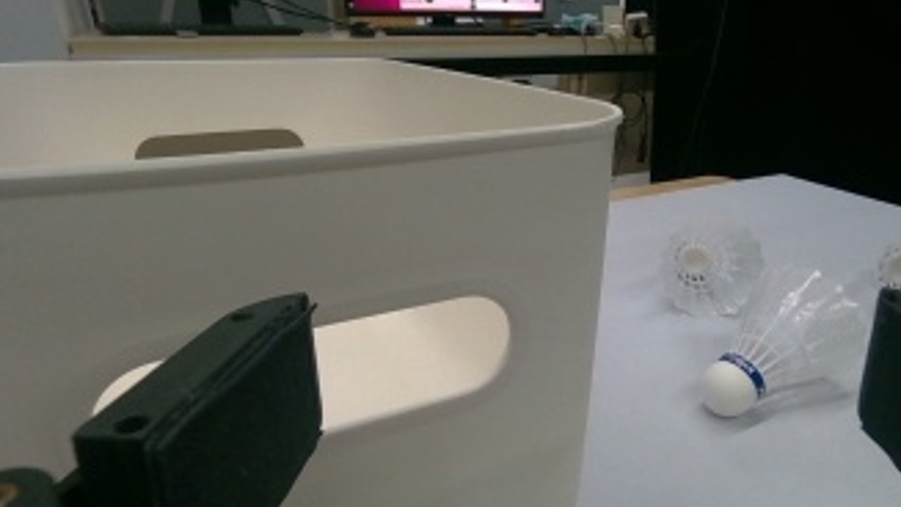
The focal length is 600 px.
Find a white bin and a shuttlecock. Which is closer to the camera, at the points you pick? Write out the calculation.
White bin: at (431, 208), depth ≈ 12.8 cm
Shuttlecock: at (803, 329), depth ≈ 28.1 cm
Compare the depths: 12.8 < 28.1
Closer to the camera: white bin
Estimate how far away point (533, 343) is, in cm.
15.8
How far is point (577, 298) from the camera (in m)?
0.162
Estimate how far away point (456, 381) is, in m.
0.290
